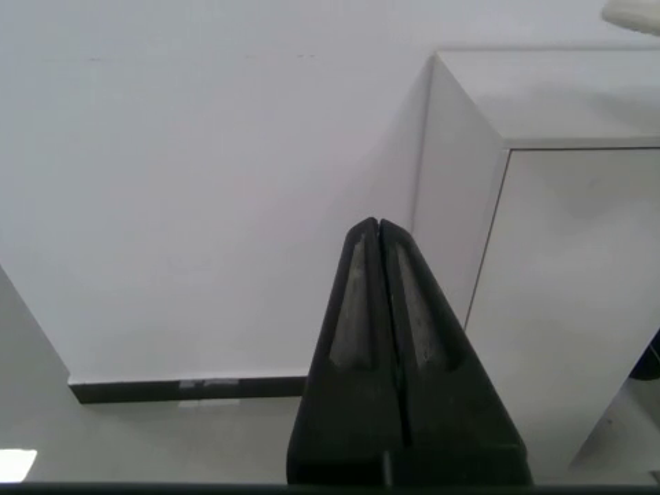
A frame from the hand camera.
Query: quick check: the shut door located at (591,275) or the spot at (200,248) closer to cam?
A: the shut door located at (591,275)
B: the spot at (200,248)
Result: A: the shut door located at (591,275)
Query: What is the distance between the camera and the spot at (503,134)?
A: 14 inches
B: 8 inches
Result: A: 14 inches
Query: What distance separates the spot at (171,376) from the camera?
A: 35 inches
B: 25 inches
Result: A: 35 inches
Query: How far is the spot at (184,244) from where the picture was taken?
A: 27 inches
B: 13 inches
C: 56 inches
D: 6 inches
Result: A: 27 inches
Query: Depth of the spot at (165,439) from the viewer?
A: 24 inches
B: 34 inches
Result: B: 34 inches
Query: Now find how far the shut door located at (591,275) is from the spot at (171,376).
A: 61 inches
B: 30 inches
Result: B: 30 inches
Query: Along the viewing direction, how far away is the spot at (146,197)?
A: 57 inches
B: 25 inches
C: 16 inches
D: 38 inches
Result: B: 25 inches
